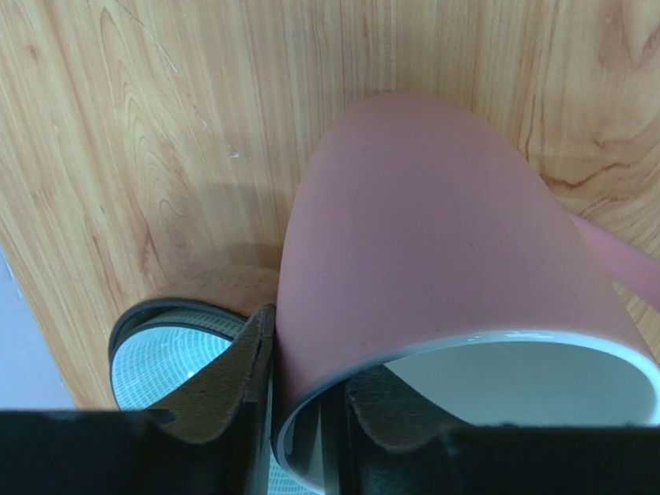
camera to the spot at x=199, y=122 longer than camera to the pink ceramic mug at x=431, y=240? Reply YES or NO.
=> YES
camera to the spot at x=224, y=305 longer than camera to the spot at x=380, y=249? Reply YES or NO.
=> YES
camera to the spot at x=484, y=251 longer than camera to the spot at x=423, y=400? Reply YES or NO.
=> YES
camera to the spot at x=496, y=178 longer than camera to the spot at x=318, y=316? Reply YES or NO.
=> YES
Please determine how far apart the spot at x=423, y=400 and the pink ceramic mug at x=431, y=240 are. Measure in millimetres.
=> roughly 36 mm
Estimate the true distance between the spot at x=224, y=305 and the spot at x=380, y=249. Measure in millimetres.
=> Just about 89 mm.
